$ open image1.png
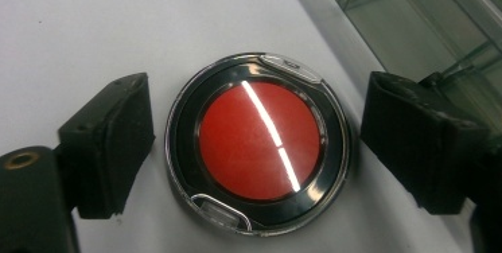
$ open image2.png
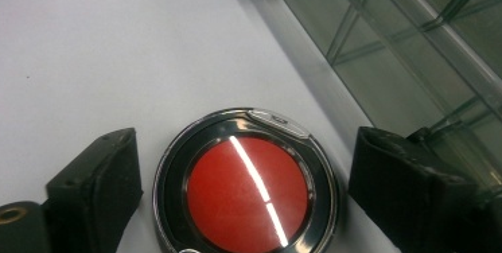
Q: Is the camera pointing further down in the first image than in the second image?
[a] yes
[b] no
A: a
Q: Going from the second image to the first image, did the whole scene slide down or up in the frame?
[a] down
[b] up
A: b
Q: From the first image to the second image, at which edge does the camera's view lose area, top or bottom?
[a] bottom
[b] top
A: a
